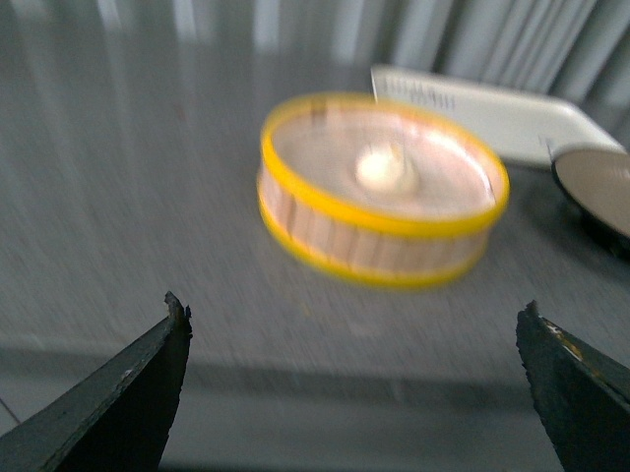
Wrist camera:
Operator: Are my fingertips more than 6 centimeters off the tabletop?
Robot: Yep
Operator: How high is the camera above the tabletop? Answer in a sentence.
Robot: The camera is at 21.4 centimeters.
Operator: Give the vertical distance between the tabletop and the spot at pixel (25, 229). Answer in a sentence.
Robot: It's 0.0 centimeters up.
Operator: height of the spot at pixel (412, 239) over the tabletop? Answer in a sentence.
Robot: Its height is 5.2 centimeters.
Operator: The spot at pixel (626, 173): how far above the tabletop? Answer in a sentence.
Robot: It's 3.2 centimeters up.
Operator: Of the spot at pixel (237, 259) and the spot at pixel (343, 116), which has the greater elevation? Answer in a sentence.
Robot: The spot at pixel (343, 116) is higher.
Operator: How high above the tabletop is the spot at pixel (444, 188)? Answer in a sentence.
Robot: It's 2.8 centimeters up.
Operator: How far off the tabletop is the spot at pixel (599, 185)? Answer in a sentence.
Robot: Its height is 2.6 centimeters.
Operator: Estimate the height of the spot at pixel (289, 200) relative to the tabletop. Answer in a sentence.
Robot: It's 4.6 centimeters up.
